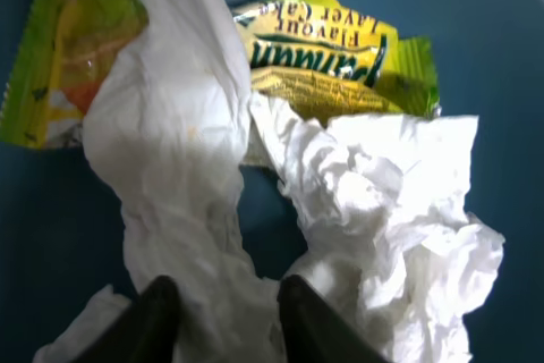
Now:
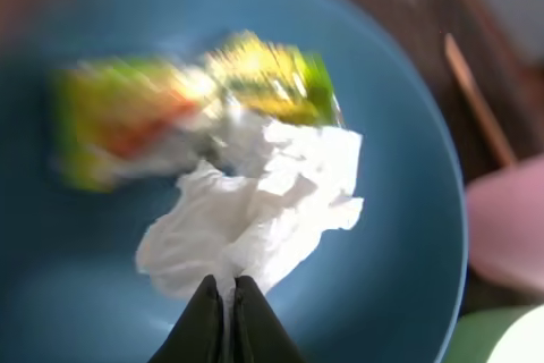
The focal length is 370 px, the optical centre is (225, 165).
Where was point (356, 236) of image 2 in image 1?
hidden
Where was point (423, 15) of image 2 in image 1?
out of view
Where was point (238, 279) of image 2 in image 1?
on the gripper
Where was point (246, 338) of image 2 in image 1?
on the gripper
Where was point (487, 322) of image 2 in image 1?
out of view
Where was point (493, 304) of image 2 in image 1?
out of view
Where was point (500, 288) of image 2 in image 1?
out of view
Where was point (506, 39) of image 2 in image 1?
out of view
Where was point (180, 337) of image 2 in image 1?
on the gripper
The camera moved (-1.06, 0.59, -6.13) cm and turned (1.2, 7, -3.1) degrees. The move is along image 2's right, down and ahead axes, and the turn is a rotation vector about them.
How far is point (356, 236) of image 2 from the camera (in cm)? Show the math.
In image 1: hidden, so can't triangulate
Depth ~ 18.4 cm
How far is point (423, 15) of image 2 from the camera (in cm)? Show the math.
In image 1: out of view, so can't triangulate
Depth ~ 24.1 cm
